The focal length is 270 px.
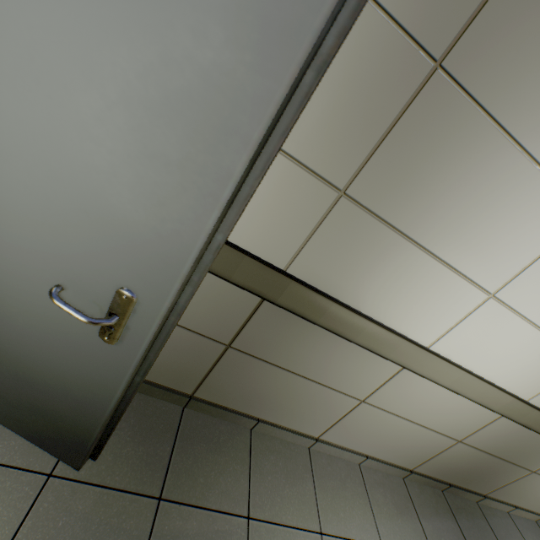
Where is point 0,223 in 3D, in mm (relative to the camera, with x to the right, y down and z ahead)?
(-788, -137, 790)

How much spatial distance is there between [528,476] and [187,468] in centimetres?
301

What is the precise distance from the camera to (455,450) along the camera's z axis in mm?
2158

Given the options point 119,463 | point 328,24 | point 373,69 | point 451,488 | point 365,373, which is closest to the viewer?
point 328,24

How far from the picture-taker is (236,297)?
1.35 metres

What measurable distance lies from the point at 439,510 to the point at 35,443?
2957 millimetres

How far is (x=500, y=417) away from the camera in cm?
194

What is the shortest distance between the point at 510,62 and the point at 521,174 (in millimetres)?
421

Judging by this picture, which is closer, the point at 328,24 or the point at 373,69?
the point at 328,24

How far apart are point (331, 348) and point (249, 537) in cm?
106

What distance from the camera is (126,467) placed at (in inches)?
53.2

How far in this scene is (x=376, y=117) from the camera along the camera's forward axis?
3.21ft

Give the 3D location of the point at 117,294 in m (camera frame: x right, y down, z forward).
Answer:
(-0.44, 0.07, 0.78)

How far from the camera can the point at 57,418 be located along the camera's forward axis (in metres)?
1.10

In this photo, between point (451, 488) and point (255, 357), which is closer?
point (255, 357)

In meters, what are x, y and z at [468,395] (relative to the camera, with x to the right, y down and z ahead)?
(1.27, 0.80, 1.73)

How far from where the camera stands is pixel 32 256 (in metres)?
0.81

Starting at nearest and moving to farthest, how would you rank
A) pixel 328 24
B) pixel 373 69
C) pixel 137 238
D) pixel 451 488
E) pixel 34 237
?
pixel 328 24 < pixel 137 238 < pixel 34 237 < pixel 373 69 < pixel 451 488

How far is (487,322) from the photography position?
4.88ft

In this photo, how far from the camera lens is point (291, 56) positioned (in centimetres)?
51

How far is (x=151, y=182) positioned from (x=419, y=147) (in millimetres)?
975

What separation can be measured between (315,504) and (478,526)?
1828 mm

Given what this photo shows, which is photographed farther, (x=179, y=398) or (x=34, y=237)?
(x=179, y=398)
